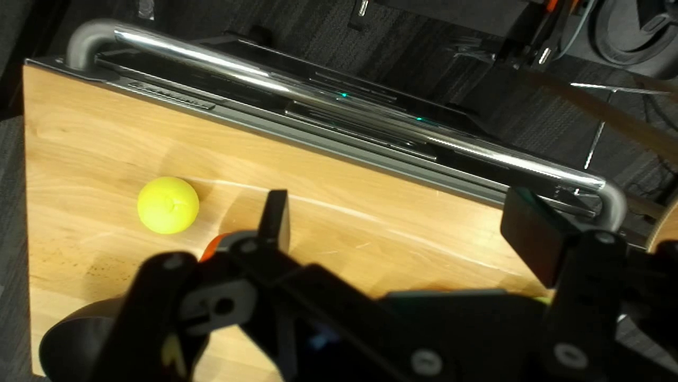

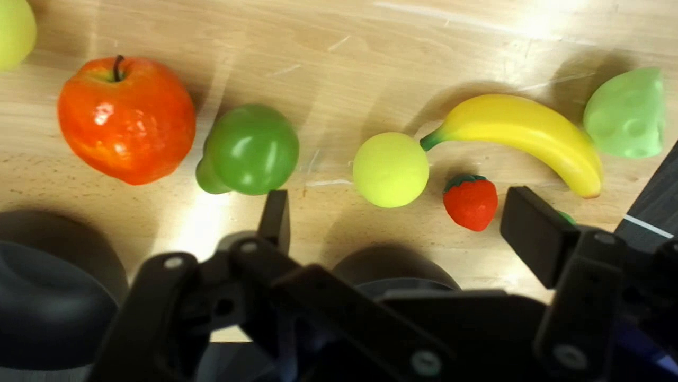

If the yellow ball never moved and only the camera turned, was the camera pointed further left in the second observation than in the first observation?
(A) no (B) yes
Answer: (B) yes
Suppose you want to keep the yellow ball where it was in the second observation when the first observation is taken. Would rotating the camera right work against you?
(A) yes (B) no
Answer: (A) yes
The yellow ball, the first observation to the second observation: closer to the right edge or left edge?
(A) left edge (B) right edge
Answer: (B) right edge
